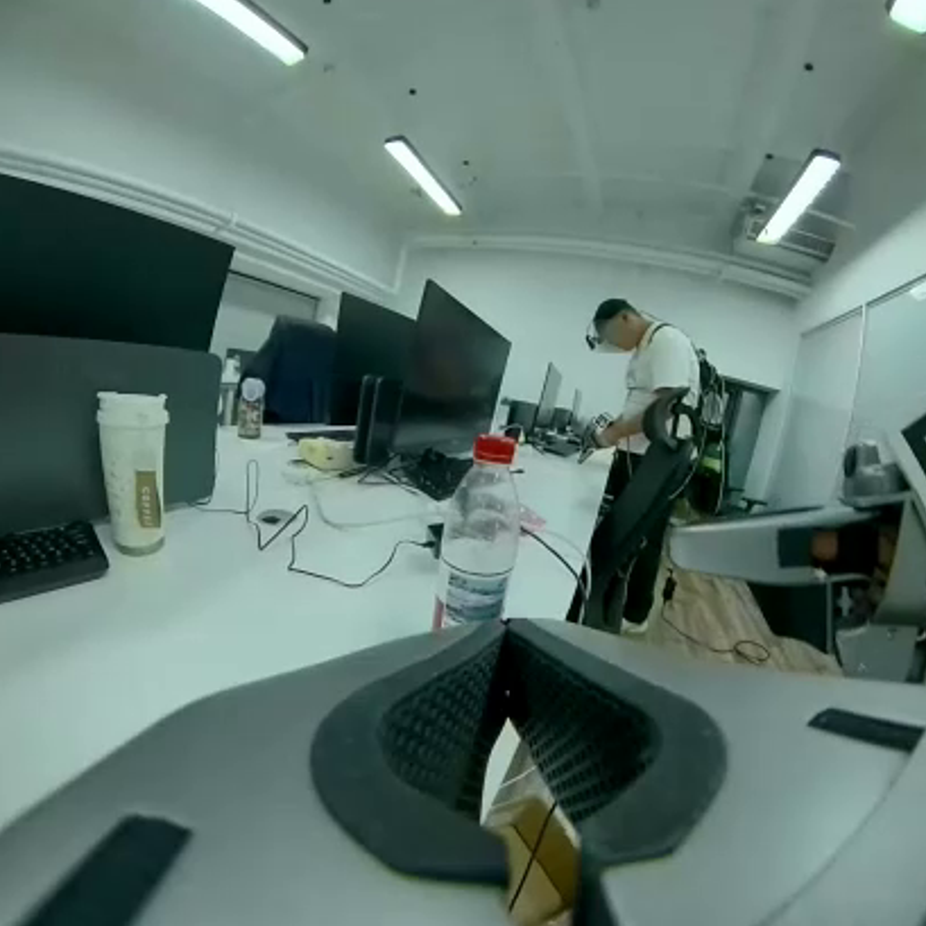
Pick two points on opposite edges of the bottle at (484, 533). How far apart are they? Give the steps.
Real size ≈ 5.7 cm
Opposite edges: (444, 528), (516, 538)
Size in pixels = √((516 − 444)² + (538 − 528)²) = 73 px
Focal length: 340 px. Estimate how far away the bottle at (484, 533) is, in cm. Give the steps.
Distance from the camera = focal length × real size ÷ size in pixels = 340 × 5.7 ÷ 73 = 26.5 cm
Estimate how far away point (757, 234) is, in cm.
217.2
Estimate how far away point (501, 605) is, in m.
0.275
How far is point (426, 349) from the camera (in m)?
0.703
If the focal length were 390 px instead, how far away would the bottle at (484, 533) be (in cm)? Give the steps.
Distance from the camera = focal length × real size ÷ size in pixels = 390 × 5.7 ÷ 73 = 30.5 cm
